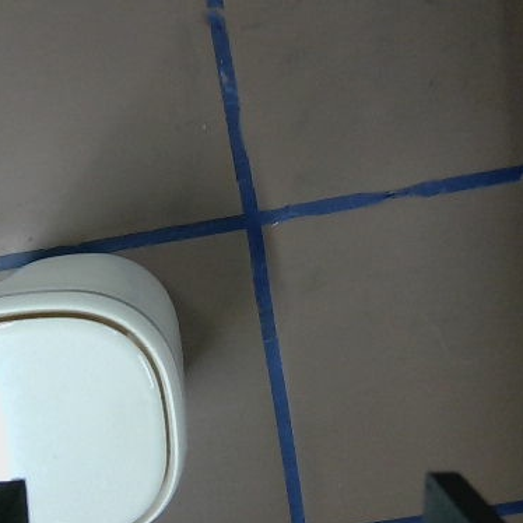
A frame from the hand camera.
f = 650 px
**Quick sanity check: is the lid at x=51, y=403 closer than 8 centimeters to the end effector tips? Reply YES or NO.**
NO.

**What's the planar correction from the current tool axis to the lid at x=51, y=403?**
Left 7.0 centimeters / down 2.7 centimeters.

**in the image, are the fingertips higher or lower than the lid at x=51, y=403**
Lower.

